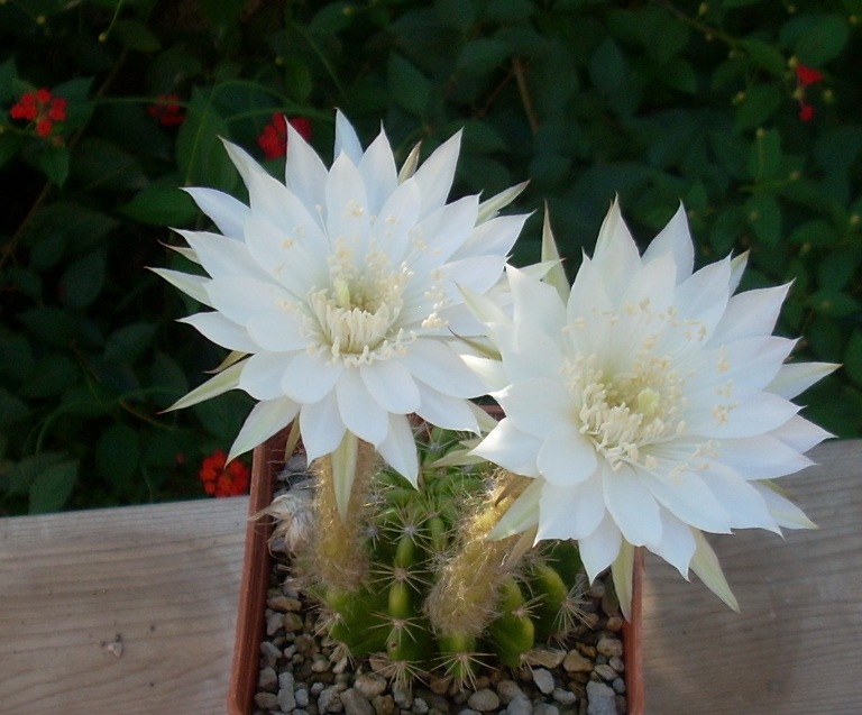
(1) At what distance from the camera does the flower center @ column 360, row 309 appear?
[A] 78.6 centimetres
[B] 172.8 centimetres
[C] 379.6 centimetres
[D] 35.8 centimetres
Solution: D
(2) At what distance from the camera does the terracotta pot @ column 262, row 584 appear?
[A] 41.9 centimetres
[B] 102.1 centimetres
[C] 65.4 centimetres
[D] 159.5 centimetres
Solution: A
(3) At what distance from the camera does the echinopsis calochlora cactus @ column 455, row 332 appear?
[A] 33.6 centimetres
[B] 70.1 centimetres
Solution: A
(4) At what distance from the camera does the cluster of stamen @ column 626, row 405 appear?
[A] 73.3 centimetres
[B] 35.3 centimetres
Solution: B
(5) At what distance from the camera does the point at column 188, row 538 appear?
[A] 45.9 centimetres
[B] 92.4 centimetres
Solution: A
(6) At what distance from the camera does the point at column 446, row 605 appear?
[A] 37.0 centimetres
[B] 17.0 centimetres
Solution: A
